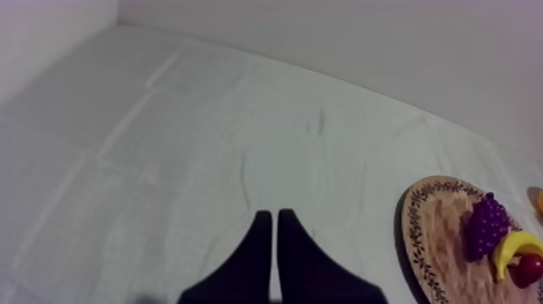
At which pixel can you see a round wooden board, and how far away, in mm?
(x=431, y=223), 395 millimetres
Point to the small red fruit, then give the depth in mm.
(x=527, y=268), 342 millimetres
Identify whichever of point (x=91, y=209) and point (x=375, y=63) lies farther from the camera.
point (x=375, y=63)
Give me the direct distance from point (x=82, y=148) to point (x=334, y=126). [mm] Just the number.
396
Give the pixel coordinates of a pale wall.
(x=363, y=40)
Am I right that the banana is closer to the camera than point (x=421, y=105), or not?
Yes.
